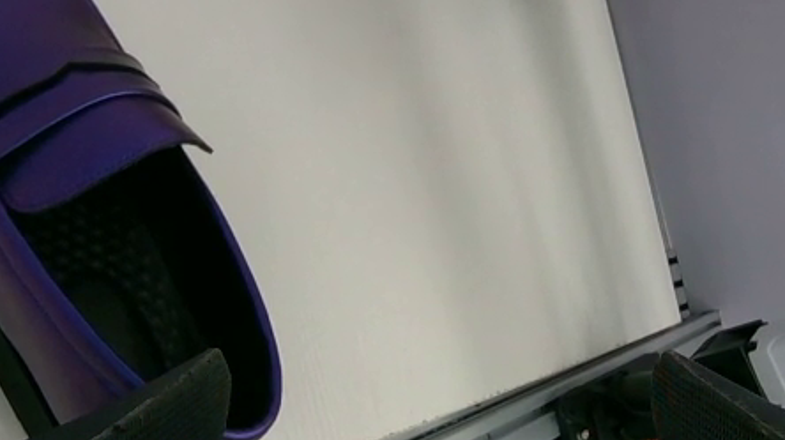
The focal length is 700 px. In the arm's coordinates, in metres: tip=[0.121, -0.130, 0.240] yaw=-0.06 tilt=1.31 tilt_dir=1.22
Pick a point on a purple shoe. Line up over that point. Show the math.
Purple shoe: pixel (41, 174)
Going straight down, the gripper lands at: (51, 437)
Gap right in the image ≈ -0.042 m
Gap up in the image ≈ 0.084 m
Image right, in the arm's axes = (cos(yaw), sin(yaw)) = (cos(-0.06), sin(-0.06)) = (0.998, -0.060)
Image up, in the arm's axes = (-sin(yaw), cos(yaw)) = (0.060, 0.998)
Move = gap right × image right + gap up × image up = -0.042 × (0.998, -0.060) + 0.084 × (0.060, 0.998) = (-0.037, 0.086) m
New position = tip + move = (0.121, -0.130) + (-0.037, 0.086) = (0.084, -0.044) m
Distance to move = √((-0.037)² + 0.086²) = 0.094 m
Lined up already (within 0.02 m)? 0.094 ≥ 0.02, so no
